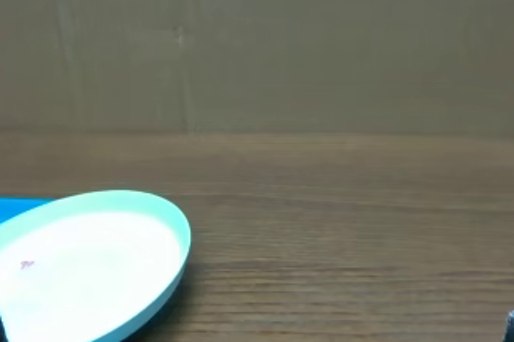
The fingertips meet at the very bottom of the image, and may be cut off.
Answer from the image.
gripper lateral delta to the light blue plate located at x=116, y=200 (meters; positive means left):
+0.12
forward end effector travel left to the light blue plate located at x=116, y=200 (meters):
0.31
